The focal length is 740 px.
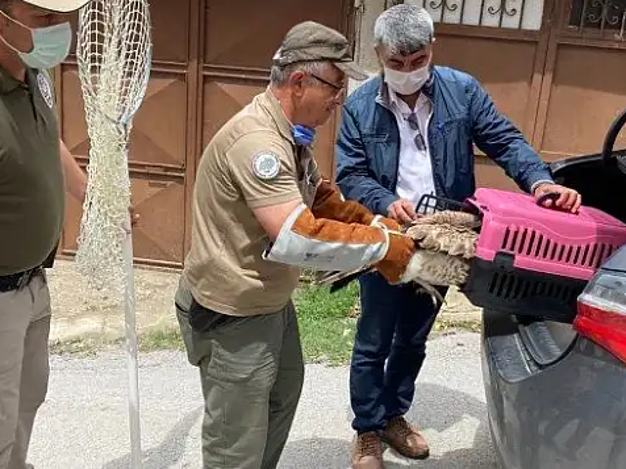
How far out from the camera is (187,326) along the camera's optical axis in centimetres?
257

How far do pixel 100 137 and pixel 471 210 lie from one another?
1250 mm

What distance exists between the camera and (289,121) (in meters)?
2.33

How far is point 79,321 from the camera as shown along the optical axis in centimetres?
489

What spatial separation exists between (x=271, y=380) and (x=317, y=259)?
52 cm

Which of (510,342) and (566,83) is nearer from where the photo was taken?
(510,342)

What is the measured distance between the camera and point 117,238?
2672 millimetres

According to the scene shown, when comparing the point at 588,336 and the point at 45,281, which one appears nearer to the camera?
the point at 588,336

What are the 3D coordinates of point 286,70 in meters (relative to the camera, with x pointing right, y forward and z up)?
(-0.08, 2.28, 0.50)

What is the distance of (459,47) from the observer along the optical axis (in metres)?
4.99

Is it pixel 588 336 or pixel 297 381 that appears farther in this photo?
pixel 297 381

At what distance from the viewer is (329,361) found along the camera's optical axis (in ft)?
13.8

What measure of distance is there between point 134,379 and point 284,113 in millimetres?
1100

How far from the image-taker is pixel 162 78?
17.7ft

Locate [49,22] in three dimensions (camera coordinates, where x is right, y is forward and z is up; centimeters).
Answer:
(-79, 225, 63)

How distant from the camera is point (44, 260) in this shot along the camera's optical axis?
2515 millimetres

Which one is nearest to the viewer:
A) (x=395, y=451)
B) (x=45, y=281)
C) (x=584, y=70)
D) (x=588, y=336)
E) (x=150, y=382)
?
(x=588, y=336)

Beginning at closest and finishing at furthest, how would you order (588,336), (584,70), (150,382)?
(588,336)
(150,382)
(584,70)

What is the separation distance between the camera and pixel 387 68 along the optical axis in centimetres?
291

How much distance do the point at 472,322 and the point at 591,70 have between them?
1.90 m

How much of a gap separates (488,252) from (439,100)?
40.9 inches

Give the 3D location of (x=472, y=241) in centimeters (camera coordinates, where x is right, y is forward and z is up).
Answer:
(47, 218, -2)

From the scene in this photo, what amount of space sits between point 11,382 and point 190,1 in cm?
345
